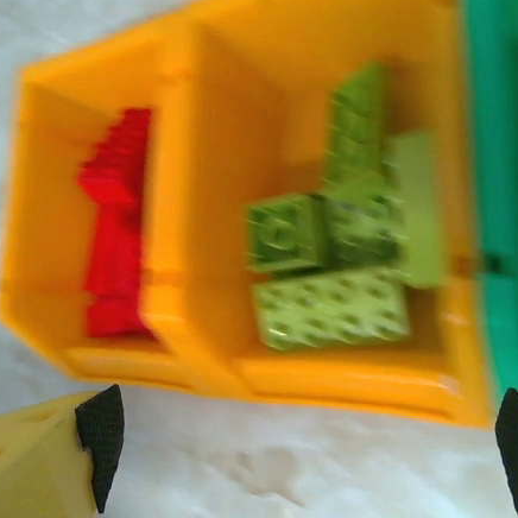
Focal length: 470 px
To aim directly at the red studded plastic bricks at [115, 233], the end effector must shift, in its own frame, down.
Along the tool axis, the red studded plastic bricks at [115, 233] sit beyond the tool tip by 0.174 meters.
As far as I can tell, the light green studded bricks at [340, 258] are 0.224 meters from the camera.
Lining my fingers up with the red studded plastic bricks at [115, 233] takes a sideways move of 0.109 meters to the left.
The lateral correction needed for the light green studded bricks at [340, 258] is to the right.
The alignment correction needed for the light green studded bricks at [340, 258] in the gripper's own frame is 0.017 meters to the right and 0.034 meters down.
